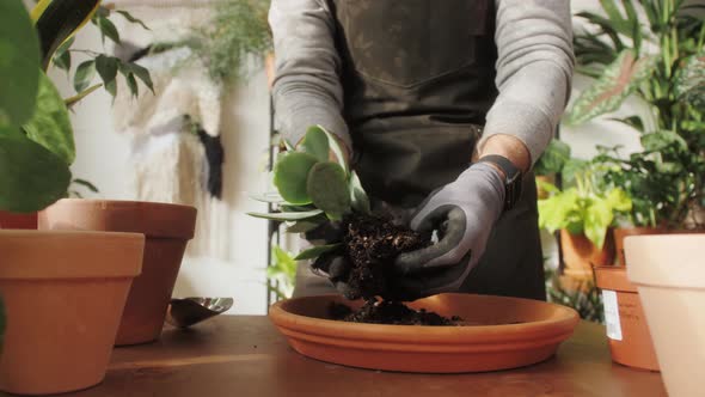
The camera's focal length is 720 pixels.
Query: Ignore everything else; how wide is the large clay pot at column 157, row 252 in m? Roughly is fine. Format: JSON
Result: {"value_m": 0.16}
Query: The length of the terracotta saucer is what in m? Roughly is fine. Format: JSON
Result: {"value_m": 0.26}
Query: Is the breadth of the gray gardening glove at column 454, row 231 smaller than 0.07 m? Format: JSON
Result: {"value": false}
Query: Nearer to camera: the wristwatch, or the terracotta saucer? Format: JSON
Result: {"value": "terracotta saucer"}
